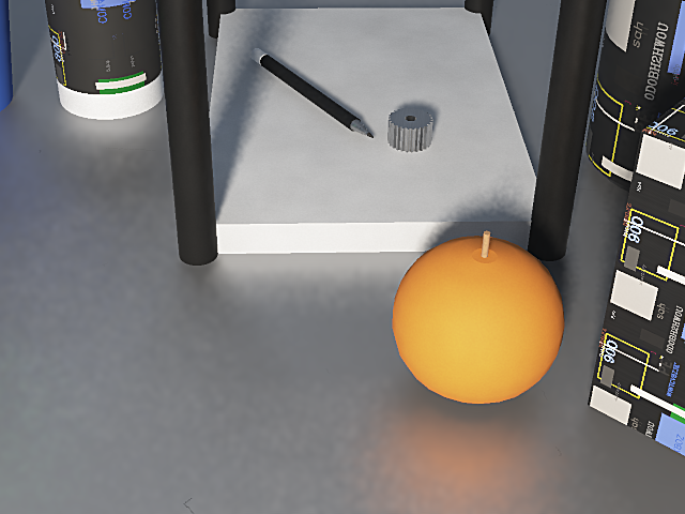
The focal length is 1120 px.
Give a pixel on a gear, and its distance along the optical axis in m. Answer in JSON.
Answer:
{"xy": [410, 130], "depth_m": 0.544}

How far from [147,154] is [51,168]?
4.8cm

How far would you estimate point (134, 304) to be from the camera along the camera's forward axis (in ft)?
1.56

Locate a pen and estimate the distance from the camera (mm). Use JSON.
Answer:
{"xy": [309, 92], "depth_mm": 587}

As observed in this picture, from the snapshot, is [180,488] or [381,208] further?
[381,208]

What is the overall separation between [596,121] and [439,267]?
18.6 centimetres

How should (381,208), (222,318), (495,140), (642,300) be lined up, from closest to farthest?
(642,300), (222,318), (381,208), (495,140)

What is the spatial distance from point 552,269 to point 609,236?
41mm

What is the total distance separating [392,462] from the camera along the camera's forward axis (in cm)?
40.5

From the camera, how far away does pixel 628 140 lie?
0.53 metres

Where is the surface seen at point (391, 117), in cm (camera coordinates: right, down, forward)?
(2.4, -6.9, 55.2)

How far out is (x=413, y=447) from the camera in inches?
16.19

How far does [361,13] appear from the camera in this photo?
2.244 ft

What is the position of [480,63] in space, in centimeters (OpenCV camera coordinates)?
(7.8, -10.9, 63.0)

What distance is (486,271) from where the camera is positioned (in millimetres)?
401

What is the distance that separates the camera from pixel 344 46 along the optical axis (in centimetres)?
64.6

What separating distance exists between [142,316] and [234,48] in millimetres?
226

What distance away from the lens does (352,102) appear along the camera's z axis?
1.941 feet

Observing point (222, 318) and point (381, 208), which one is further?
point (381, 208)
